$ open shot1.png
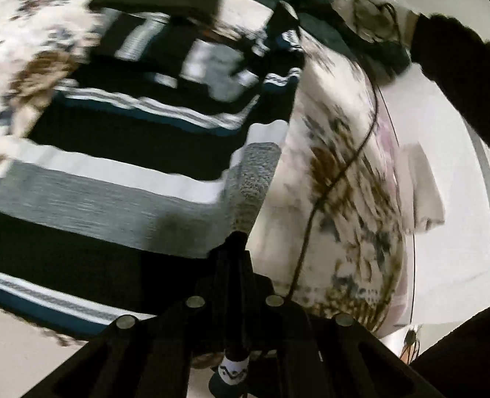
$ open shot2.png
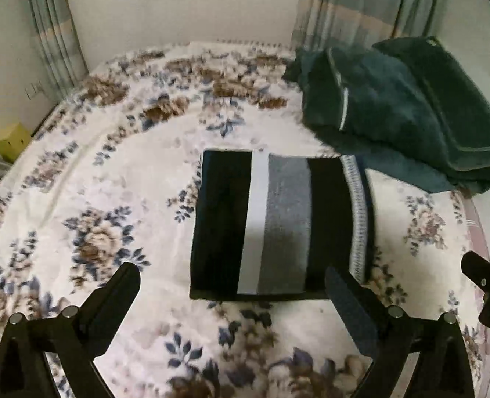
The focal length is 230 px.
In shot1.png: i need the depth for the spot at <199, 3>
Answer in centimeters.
about 35.4 cm
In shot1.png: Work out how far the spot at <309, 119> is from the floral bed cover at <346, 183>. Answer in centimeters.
about 16.7 cm
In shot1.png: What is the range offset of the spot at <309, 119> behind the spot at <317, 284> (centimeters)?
about 11.4 cm
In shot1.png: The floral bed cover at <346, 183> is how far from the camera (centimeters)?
about 47.1 cm
